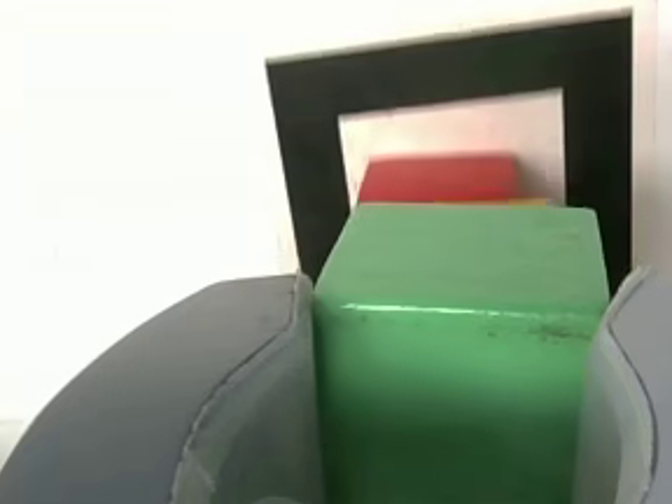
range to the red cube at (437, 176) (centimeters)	25.5
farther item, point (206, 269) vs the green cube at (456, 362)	point (206, 269)
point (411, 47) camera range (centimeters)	25.3
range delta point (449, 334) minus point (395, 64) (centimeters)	-13.7
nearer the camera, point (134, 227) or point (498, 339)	point (498, 339)
